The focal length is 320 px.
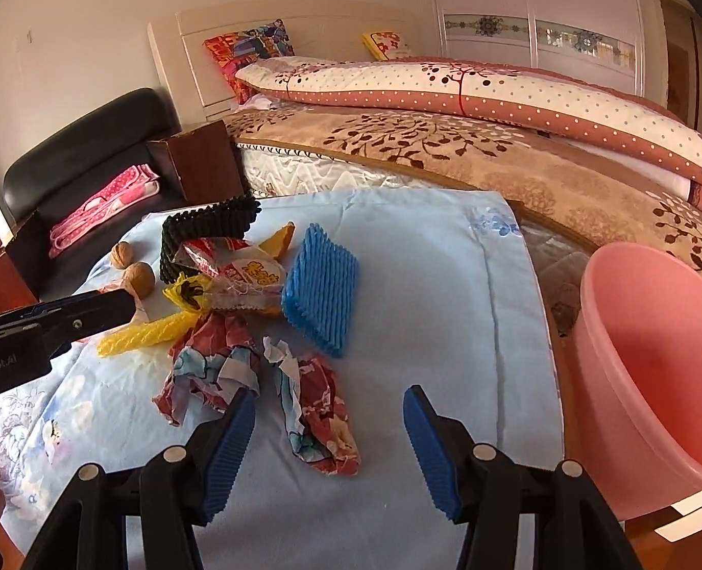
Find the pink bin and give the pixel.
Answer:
(665, 366)

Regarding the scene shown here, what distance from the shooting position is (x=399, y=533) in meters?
0.107

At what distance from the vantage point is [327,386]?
156mm

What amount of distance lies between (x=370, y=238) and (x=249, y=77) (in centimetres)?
111.7

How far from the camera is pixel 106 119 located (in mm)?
856

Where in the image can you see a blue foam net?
(320, 294)

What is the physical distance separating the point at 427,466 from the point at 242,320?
0.148 m

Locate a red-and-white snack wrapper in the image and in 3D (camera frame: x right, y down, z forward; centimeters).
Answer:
(236, 271), at (-7.6, -1.0, 20.2)

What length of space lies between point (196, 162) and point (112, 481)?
895 mm

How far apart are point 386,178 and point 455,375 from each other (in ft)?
1.424

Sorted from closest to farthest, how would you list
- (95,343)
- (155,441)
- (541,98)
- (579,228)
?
(155,441)
(95,343)
(579,228)
(541,98)

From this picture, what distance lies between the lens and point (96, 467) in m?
0.053

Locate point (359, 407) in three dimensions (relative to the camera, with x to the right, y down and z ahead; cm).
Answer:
(0.5, 6.7, 16.3)

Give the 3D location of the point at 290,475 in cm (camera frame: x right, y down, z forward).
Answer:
(-2.9, 9.5, 13.4)

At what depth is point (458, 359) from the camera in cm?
17.8

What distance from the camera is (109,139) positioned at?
0.881 metres

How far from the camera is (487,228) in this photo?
0.268 meters

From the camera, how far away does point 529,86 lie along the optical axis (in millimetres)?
442

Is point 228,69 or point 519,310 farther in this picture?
point 228,69

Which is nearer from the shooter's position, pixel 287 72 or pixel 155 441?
pixel 155 441
